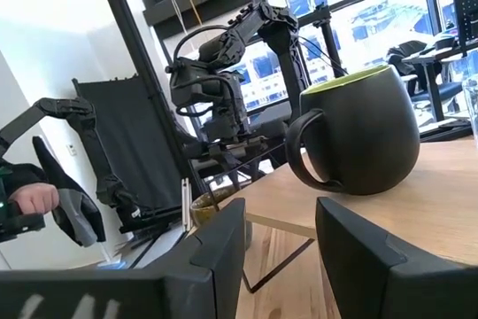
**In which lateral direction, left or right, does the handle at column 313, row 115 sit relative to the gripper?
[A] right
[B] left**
A

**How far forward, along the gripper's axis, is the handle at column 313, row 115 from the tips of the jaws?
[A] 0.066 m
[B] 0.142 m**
B

